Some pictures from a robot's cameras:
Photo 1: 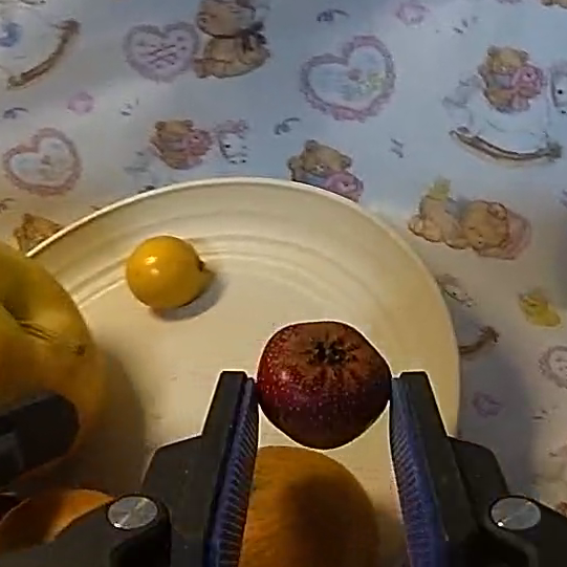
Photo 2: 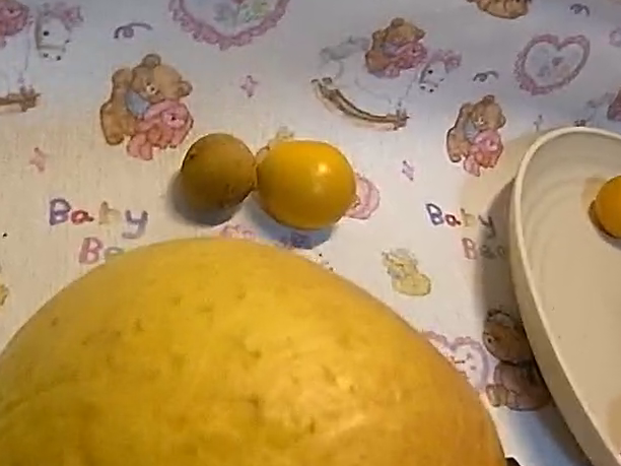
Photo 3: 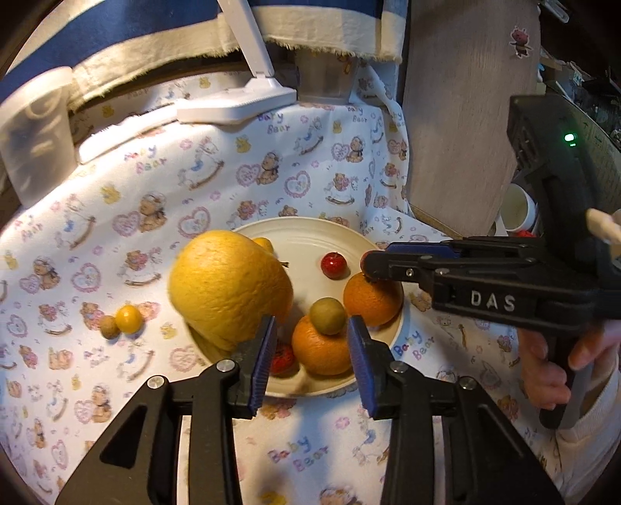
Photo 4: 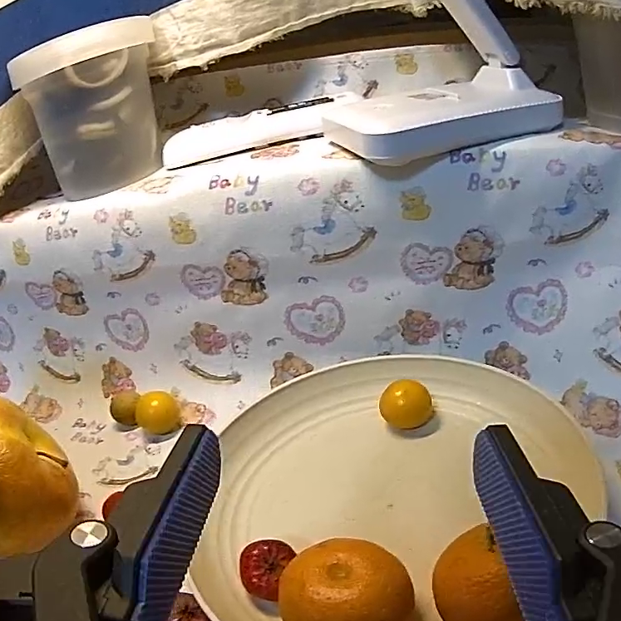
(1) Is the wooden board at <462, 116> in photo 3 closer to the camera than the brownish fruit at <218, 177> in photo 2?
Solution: No
